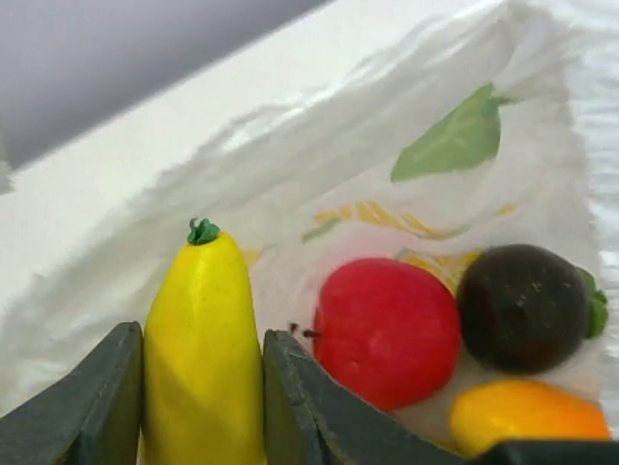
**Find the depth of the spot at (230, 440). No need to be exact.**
12 centimeters from the camera.

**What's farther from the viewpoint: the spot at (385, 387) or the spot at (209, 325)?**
The spot at (385, 387) lies farther out.

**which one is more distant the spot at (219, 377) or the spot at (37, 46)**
That's the spot at (37, 46).

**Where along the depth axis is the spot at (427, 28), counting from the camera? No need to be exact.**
I'd say 53 centimeters.

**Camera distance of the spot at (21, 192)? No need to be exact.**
It's about 48 centimeters away.

